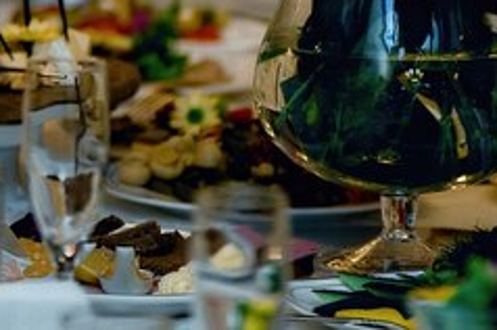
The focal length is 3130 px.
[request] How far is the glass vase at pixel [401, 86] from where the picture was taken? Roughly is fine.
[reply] 8 ft.
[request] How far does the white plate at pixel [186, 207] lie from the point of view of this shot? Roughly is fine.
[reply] 8 ft.
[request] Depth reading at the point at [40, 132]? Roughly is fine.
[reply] 7 ft.
